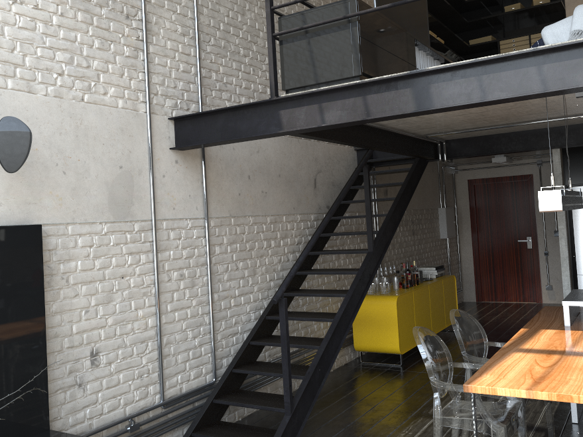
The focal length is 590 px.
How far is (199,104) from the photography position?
4767 mm

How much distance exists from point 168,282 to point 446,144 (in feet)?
12.2

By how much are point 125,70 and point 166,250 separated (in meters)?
1.33

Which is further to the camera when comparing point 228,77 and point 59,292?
point 228,77

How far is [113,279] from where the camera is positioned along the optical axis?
158 inches

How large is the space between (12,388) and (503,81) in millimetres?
3175

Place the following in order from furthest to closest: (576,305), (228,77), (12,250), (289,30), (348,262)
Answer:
(348,262) > (228,77) > (576,305) > (289,30) > (12,250)

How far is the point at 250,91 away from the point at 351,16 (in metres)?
1.91

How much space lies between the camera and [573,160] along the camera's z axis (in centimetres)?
698

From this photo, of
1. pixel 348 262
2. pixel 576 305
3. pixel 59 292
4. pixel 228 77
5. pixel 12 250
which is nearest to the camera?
pixel 12 250

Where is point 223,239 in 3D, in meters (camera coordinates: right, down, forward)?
(-0.58, 0.17, 4.99)

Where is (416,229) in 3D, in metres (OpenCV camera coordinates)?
(1.91, 0.16, 8.91)

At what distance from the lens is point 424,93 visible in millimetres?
3460

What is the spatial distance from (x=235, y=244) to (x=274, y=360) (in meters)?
1.19

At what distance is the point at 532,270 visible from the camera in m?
10.1

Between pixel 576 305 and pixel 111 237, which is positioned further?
pixel 576 305

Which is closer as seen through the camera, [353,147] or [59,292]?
[59,292]

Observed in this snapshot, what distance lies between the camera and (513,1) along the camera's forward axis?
10041 mm

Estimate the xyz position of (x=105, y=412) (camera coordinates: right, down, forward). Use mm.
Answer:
(-1201, 1251, 3893)

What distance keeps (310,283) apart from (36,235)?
3.24 meters

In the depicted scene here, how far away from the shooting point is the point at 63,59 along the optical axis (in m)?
3.72

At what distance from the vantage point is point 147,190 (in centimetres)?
428

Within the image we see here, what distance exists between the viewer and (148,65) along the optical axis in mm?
4302
